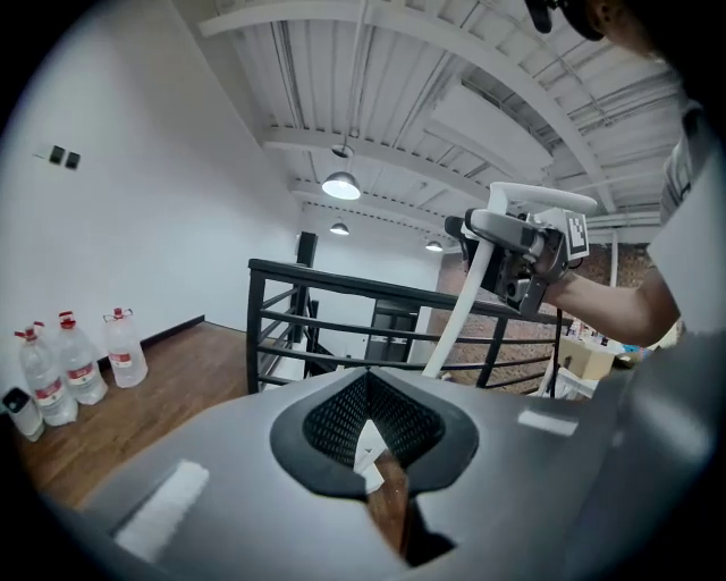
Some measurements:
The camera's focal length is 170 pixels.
camera-to-point at (x=398, y=325) minus camera-to-point at (x=242, y=318)? [m]
=> about 4.15 m
camera-to-point at (x=461, y=268) minus camera-to-point at (x=280, y=308)? [m]
=> about 1.70 m
camera-to-point at (x=373, y=294) minus camera-to-point at (x=515, y=274)? [m]
=> about 0.60 m
What distance separates the point at (x=429, y=232) from the camera? [m]
=> about 6.31 m
